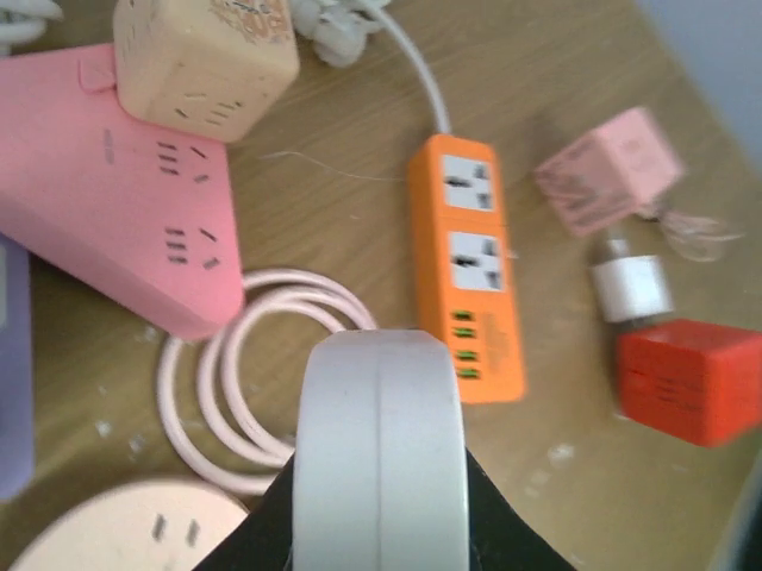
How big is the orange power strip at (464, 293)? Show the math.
Real span ≈ 15.8 cm
Endpoints: (446, 135), (478, 403)
Span in the image = √((478 - 446)² + (403 - 135)²) = 270 px
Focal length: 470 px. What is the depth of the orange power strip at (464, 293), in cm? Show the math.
Depth = focal length × real span / span in the image = 470 × 15.8 / 270 = 27.5 cm
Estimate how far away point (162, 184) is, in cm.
19.6
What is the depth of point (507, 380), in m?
0.254
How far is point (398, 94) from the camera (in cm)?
31.7
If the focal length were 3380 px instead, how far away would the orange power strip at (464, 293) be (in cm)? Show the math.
Depth = focal length × real span / span in the image = 3380 × 15.8 / 270 = 197.8 cm
